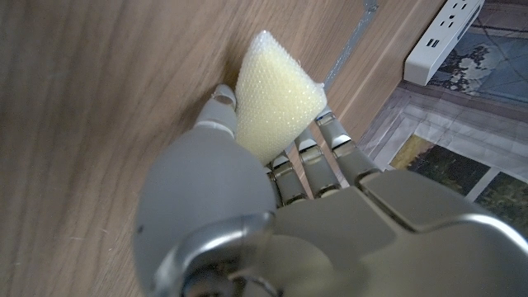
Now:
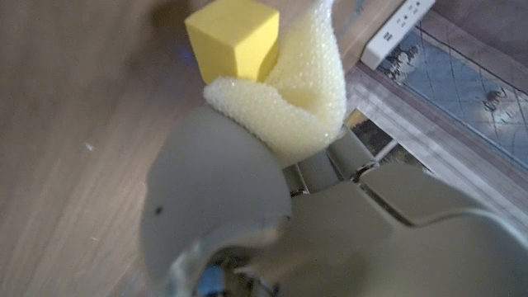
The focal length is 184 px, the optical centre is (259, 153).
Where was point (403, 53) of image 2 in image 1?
[464, 58]
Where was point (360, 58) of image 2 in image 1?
[402, 78]
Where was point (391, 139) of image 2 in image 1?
[487, 169]
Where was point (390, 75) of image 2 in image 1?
[453, 87]
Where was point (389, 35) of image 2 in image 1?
[434, 41]
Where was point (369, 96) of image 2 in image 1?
[428, 116]
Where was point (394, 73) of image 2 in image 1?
[459, 82]
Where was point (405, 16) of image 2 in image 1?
[450, 16]
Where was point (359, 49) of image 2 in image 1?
[396, 67]
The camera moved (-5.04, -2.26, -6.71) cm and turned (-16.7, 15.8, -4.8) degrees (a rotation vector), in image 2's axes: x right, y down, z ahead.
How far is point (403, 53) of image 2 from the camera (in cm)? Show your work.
In image 1: (464, 58)
Lens distortion: small, but non-square pixels can throw off triangulation
Depth by eye ≈ 48.9 cm
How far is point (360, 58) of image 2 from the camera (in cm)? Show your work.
In image 1: (402, 78)
Lens distortion: small, but non-square pixels can throw off triangulation
Depth by eye ≈ 52.2 cm
